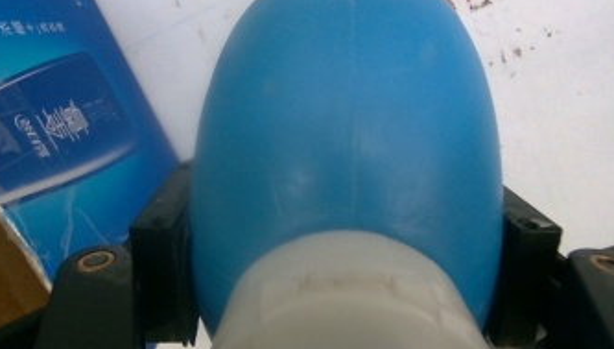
Q1. What's the z-distance of pixel (x=43, y=213) from the camera, in centimeters? Tell me briefly.
A1. It's about 16.4 centimeters away.

Q2. I need the actual distance from pixel (x=578, y=96) to pixel (x=531, y=235), not the on-screen one. (in centimeters) Tell me briefly.
A2. My estimate is 28.0 centimeters.

Q3. Depth check: is pixel (x=531, y=235) in front of pixel (x=120, y=89) from the camera's point of view? (Y/N)
A3. Y

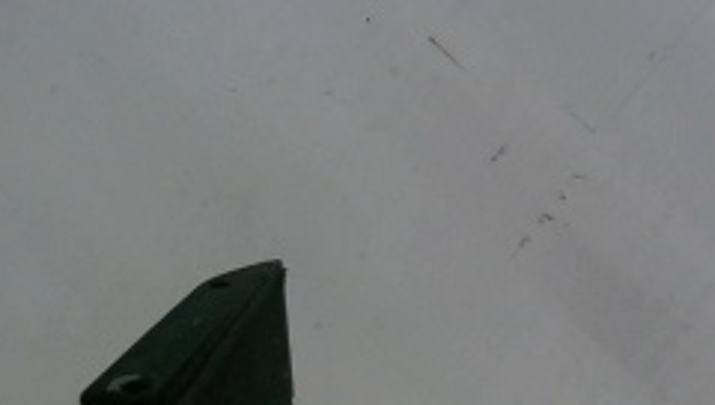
Q4. What's the z-distance of pixel (x=427, y=43) from the camera, in centimeters? Tell me briefly.
A4. It's about 22.8 centimeters away.

Q5. I need the actual distance from pixel (x=34, y=242) to pixel (x=43, y=218), not the on-screen one. (in centimeters) Tell me briefly.
A5. My estimate is 0.9 centimeters.

